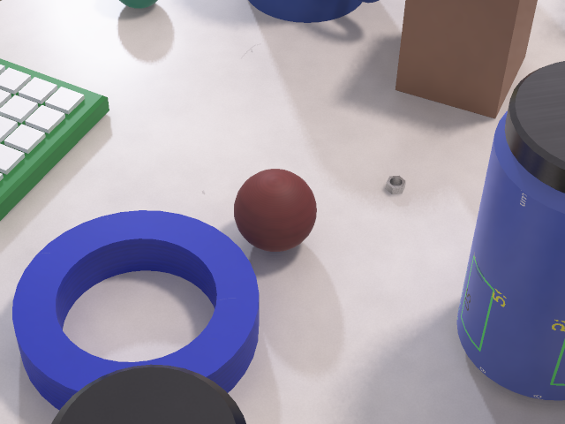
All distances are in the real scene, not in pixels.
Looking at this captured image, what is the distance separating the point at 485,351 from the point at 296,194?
0.398 feet

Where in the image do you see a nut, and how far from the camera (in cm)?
(395, 181), 59.9 cm

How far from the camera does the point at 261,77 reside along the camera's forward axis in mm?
666

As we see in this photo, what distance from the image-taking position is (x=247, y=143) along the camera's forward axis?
0.62 m

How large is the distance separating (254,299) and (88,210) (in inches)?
4.91

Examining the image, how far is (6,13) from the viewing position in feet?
2.33

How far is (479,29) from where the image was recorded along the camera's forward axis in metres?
0.60

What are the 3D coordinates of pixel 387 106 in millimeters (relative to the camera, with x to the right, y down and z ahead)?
(63, -64, 648)

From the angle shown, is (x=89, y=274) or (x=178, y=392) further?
(x=89, y=274)

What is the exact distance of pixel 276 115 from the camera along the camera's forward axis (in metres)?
0.64

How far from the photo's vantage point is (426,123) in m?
0.64

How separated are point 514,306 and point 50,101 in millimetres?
301

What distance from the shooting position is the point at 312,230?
1.886 ft

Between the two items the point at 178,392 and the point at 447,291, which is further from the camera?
the point at 447,291

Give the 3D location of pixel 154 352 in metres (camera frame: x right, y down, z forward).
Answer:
(-0.061, 0.068, 0.516)

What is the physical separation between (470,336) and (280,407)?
0.310 feet

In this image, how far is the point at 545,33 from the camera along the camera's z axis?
703 millimetres

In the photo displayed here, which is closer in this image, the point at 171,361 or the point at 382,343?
the point at 171,361
